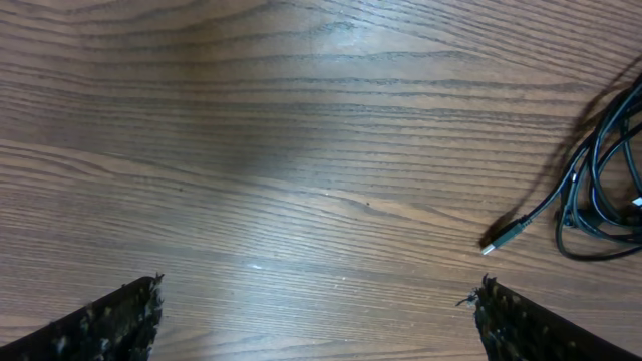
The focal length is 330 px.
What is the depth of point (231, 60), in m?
0.21
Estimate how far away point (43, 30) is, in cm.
19.6
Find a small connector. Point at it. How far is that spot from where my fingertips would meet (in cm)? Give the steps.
Where the fingertips would meet: pixel (318, 296), depth ≈ 9.5 cm
Small connector: pixel (512, 230), depth ≈ 28.6 cm
Ahead = object depth - fingertip depth = 28.6 - 9.5 = 19.1 cm
Right of the fingertips ≈ 16.9 cm
Down from the fingertips ≈ 0.9 cm
Total distance = √(ahead² + right² + down²) = √(19.1² + 16.9² + 0.9²) = 25.5 cm
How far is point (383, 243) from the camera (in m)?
0.28
